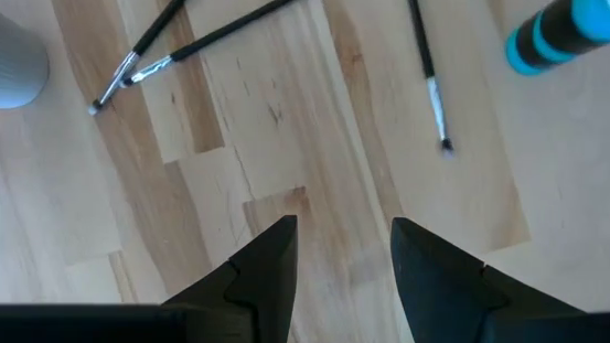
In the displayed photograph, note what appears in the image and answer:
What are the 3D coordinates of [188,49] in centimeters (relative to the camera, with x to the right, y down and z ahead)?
(-7.7, -8.1, 23.9)

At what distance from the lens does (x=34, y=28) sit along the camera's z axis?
9.83 inches

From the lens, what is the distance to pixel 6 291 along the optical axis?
0.251 m

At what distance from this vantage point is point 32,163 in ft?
0.819

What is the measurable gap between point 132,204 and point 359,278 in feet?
0.528

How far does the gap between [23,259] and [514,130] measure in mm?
344

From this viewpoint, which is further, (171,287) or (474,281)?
(171,287)

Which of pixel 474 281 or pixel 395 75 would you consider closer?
pixel 474 281

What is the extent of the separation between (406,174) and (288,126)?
84 millimetres

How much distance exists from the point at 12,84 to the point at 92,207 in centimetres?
8.9

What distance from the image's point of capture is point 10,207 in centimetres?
25.1

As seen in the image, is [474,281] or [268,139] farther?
[268,139]

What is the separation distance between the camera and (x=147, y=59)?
9.60 inches

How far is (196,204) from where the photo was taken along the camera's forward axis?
0.794ft

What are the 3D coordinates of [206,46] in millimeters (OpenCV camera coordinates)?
(-66, -83, 241)

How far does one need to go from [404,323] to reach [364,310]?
0.028 metres

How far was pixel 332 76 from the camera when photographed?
23.6 centimetres

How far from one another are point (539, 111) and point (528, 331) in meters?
0.225

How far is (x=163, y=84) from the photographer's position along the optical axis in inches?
9.58

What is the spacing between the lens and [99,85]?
246 millimetres

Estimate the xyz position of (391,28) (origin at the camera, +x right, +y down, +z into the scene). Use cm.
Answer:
(5.6, -9.4, 23.3)
